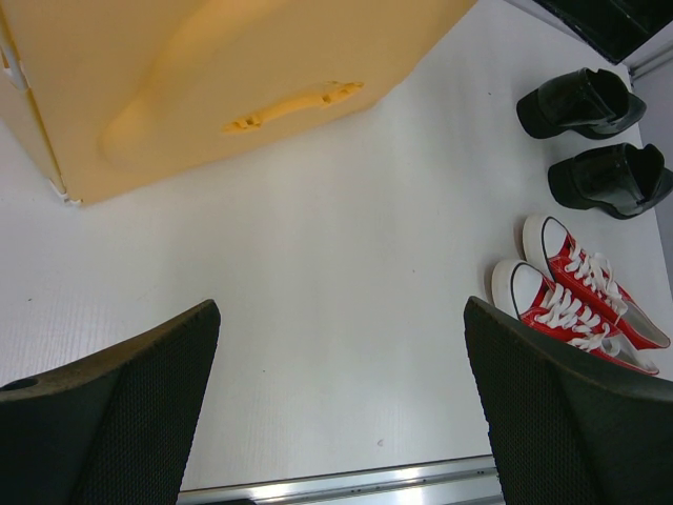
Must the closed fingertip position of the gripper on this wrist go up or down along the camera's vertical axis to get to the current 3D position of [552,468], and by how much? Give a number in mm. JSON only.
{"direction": "down", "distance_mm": 23}

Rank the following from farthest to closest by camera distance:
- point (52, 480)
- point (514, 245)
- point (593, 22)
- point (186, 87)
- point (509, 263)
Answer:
point (514, 245) → point (509, 263) → point (593, 22) → point (186, 87) → point (52, 480)

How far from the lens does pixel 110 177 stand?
317 mm

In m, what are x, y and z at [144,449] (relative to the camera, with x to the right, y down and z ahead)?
(-0.048, 0.048, 0.100)

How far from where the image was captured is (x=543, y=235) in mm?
536

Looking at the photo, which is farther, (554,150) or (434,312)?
(554,150)

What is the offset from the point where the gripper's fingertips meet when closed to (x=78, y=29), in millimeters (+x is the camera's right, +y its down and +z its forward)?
(-109, -113, 22)

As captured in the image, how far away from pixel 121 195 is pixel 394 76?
0.282 meters

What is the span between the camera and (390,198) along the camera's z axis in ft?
1.608

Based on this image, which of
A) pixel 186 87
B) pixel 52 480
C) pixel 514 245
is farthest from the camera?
pixel 514 245

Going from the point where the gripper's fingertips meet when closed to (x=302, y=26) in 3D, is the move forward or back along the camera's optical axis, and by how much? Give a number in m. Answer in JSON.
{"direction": "forward", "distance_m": 0.097}

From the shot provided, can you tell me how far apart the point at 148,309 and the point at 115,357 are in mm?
277

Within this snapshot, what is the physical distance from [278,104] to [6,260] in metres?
0.241

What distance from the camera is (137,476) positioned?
3.79 inches

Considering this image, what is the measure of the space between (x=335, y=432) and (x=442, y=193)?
0.314 meters

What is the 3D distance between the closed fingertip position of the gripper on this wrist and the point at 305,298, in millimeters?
269

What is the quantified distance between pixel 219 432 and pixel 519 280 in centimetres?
37.3

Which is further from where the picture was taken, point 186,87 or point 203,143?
point 203,143

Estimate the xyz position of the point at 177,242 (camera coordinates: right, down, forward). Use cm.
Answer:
(-14.9, -1.1, 37.1)

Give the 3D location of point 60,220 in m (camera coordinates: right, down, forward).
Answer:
(-0.231, -0.028, 0.334)

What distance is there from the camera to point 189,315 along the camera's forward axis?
131 millimetres

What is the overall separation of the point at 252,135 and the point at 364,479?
0.342 meters

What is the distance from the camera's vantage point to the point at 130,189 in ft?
1.182

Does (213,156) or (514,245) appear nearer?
(213,156)

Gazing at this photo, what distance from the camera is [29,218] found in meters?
0.325

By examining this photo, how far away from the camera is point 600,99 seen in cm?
57.4

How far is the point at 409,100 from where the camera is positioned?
0.540m
